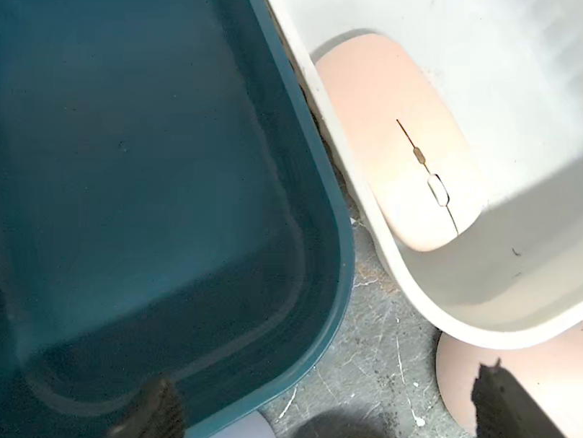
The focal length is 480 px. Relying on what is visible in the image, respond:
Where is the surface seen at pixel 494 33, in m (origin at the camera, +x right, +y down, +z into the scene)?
(0.119, -0.101, 0.262)

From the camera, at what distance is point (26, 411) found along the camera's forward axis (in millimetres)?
225

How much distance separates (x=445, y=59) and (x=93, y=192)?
19.7 cm

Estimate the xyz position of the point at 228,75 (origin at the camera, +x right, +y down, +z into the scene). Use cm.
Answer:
(-3.3, -7.2, 25.3)

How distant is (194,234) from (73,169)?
0.067m

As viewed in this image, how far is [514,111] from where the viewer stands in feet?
0.846

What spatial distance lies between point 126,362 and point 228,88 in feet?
0.429

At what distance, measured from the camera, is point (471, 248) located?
0.250m

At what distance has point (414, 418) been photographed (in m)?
0.244

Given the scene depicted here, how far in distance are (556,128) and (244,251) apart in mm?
182

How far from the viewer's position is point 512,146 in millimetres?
256

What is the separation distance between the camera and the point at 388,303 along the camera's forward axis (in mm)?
249

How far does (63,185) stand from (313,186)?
12.9 centimetres

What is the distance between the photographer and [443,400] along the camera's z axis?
0.241 meters

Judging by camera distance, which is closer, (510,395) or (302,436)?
(510,395)

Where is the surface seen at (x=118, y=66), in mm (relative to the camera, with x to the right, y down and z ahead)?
(-90, -76, 254)

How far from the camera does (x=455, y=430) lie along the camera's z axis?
0.801 feet

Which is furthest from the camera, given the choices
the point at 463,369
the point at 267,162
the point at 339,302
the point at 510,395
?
the point at 267,162

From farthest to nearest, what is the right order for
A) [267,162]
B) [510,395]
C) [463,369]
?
[267,162] > [463,369] > [510,395]

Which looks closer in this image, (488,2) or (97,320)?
(97,320)

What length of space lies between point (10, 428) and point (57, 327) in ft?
0.136

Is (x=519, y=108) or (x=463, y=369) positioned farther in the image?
(x=519, y=108)

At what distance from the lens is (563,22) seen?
238mm
